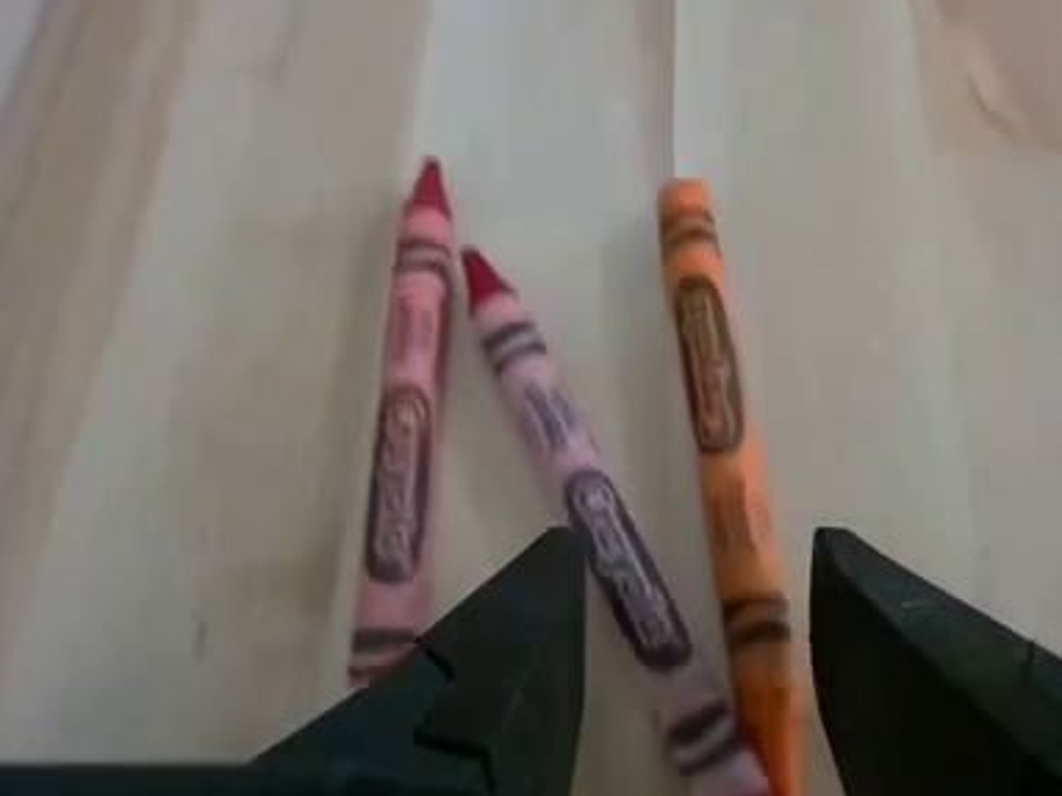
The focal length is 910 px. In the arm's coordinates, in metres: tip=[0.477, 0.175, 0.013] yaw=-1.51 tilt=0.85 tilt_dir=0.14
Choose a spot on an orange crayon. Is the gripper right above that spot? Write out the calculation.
Orange crayon: pixel (725, 422)
Where the gripper would land: (714, 604)
Offset right in the picture ≈ 0.004 m
Offset up in the picture ≈ 0.025 m
Picture right, in the arm's axes = (cos(yaw), sin(yaw)) = (cos(-1.51), sin(-1.51)) = (0.061, -0.998)
Picture up, in the arm's axes = (-sin(yaw), cos(yaw)) = (0.998, 0.061)
Move = offset right × picture right + offset up × picture up = 0.004 × (0.061, -0.998) + 0.025 × (0.998, 0.061) = (0.025, -0.002) m
New position = tip + move = (0.477, 0.175) + (0.025, -0.002) = (0.502, 0.173) m
Distance to move = √(0.025² + (-0.002)²) = 0.025 m
Lined up (within 0.02 m)? 0.025 ≥ 0.02, so no
